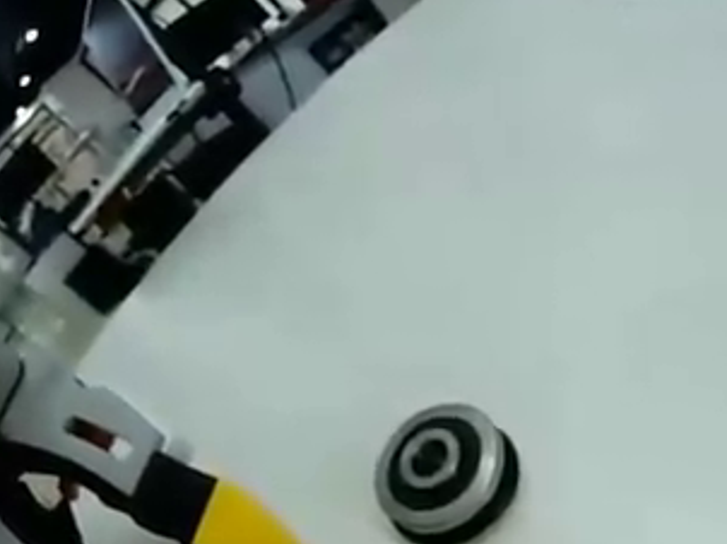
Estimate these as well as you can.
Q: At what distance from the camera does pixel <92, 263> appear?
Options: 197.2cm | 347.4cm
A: 347.4cm
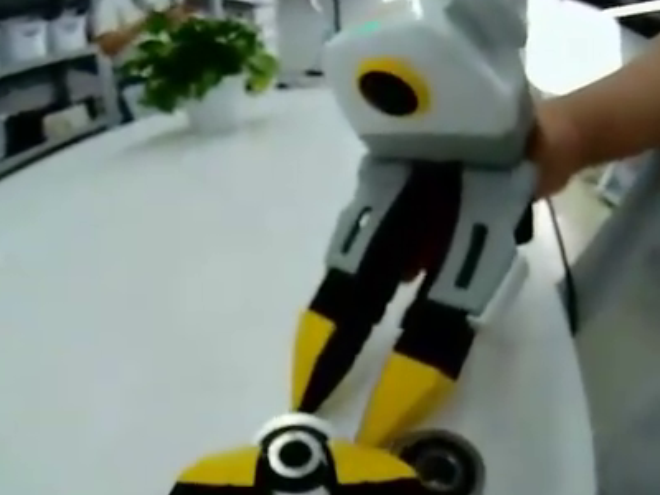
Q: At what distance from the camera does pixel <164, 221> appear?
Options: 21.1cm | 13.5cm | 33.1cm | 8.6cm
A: 33.1cm
